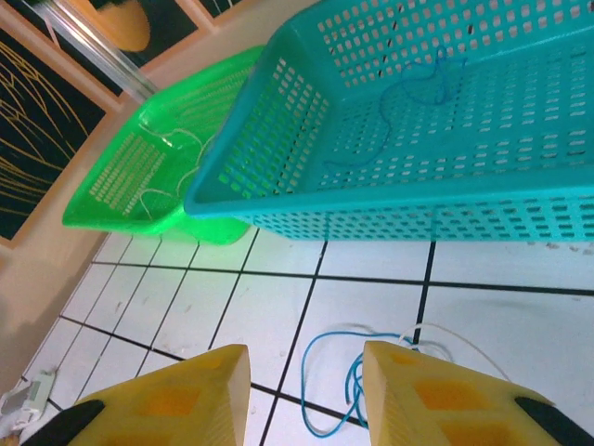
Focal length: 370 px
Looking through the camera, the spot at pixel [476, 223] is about 21.4 cm away.
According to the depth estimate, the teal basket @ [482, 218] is 20.5 cm from the camera.
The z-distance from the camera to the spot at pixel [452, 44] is 34.1 cm.
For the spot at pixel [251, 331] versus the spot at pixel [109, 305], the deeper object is the spot at pixel [109, 305].
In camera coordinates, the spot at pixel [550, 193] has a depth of 13.9 cm.
